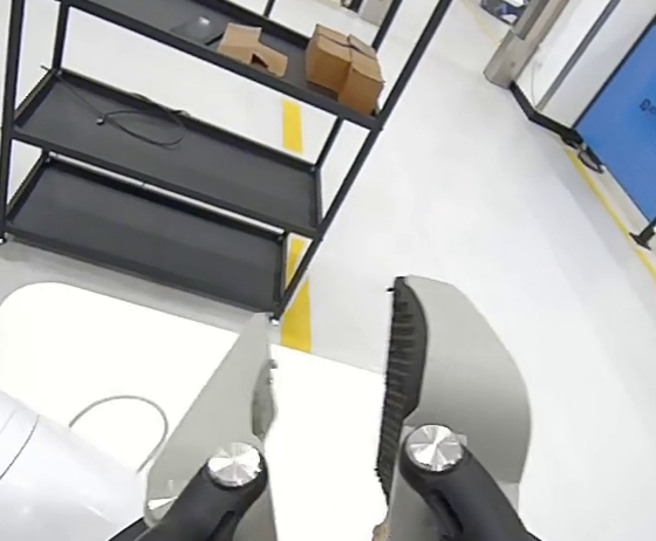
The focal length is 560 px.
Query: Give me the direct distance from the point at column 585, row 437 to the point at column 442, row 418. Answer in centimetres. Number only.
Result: 191.2
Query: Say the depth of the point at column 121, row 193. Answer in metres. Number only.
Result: 1.539
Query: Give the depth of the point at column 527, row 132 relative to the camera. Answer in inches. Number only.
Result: 149.7
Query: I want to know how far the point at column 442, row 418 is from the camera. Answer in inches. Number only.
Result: 3.9
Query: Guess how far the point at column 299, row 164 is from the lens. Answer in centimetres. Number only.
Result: 156.9
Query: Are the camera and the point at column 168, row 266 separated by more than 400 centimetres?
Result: No
